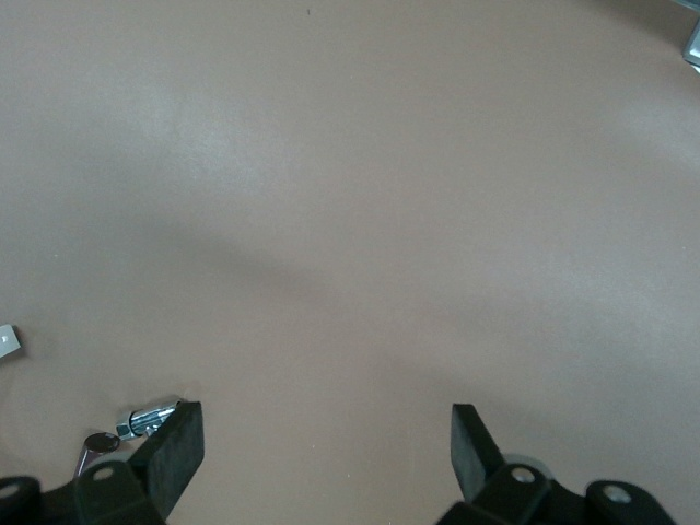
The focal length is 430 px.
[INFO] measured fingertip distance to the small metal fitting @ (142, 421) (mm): 294
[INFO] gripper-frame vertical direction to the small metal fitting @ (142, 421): down
